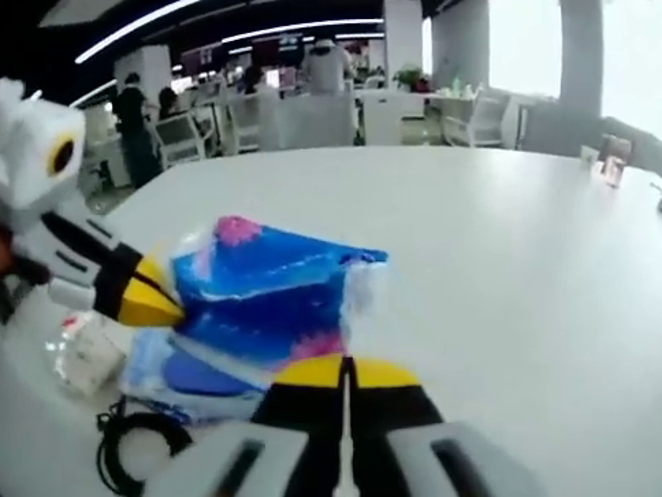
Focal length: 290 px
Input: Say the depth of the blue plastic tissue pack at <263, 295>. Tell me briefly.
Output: I'd estimate 0.162 m.
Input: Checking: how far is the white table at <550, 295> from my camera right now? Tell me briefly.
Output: I'd estimate 0.307 m.
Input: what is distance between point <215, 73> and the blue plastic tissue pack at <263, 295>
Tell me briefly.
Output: Somewhere around 3.723 m.
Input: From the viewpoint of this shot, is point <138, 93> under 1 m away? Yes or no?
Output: No
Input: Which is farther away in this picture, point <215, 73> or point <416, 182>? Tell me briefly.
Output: Point <215, 73>, it's more distant.
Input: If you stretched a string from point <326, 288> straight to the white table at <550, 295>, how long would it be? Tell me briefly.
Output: 0.341 m
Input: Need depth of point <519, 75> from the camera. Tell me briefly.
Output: Around 2.455 m.
